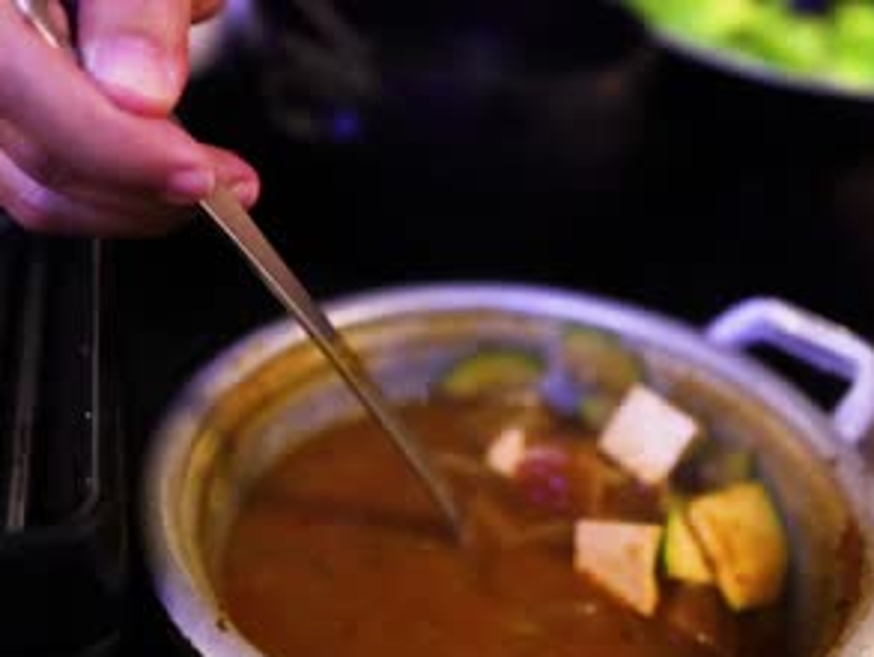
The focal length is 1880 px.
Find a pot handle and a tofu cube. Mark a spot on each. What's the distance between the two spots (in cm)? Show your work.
Pot handle: at (812, 350), depth ~ 37.6 cm
Tofu cube: at (648, 434), depth ~ 36.5 cm
Offset in the image plane ~ 3.7 cm
Depth offset = 37.6 - 36.5 = 1.1 cm
Total distance = sqrt(offset in the image plane**2 + depth offset**2) = sqrt(3.7**2 + 1.1**2) = 3.9 cm
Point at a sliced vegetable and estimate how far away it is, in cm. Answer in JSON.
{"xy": [741, 542], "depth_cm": 34.9}
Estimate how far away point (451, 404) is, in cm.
37.7
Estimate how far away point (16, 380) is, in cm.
31.0
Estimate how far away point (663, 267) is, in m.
0.481
